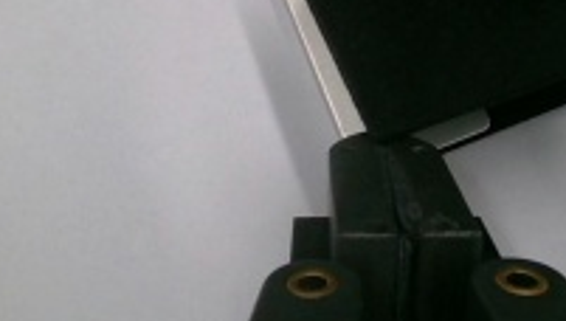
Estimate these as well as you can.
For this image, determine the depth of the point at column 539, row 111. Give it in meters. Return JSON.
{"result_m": 0.125}
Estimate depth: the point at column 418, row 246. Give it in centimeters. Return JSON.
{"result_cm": 7.5}
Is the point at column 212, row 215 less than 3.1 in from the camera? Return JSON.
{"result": false}
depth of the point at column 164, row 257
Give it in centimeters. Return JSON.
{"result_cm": 13.0}
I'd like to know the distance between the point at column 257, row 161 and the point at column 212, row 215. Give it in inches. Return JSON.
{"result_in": 0.6}
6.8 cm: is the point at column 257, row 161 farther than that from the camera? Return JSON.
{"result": true}
